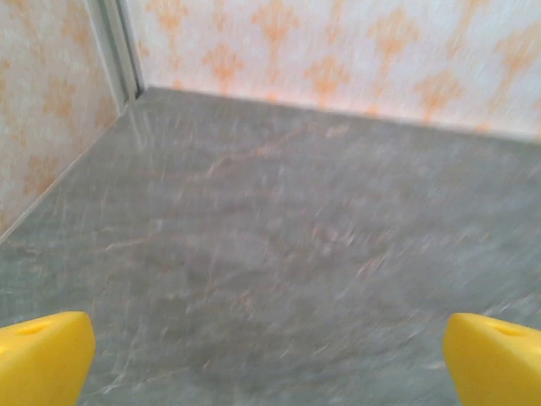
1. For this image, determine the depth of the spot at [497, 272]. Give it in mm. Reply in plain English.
The spot at [497, 272] is at a depth of 301 mm.
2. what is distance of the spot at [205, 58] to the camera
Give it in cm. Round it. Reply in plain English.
The range from the camera to the spot at [205, 58] is 48 cm.
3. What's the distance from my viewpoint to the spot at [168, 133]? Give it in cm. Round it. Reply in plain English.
In this image, the depth of the spot at [168, 133] is roughly 43 cm.
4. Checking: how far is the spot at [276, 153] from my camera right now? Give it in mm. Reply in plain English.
From the lens, the spot at [276, 153] is about 405 mm away.
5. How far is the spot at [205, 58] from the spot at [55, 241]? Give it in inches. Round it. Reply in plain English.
The estimated distance from the spot at [55, 241] to the spot at [205, 58] is 12 in.
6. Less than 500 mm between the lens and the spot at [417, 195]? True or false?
true
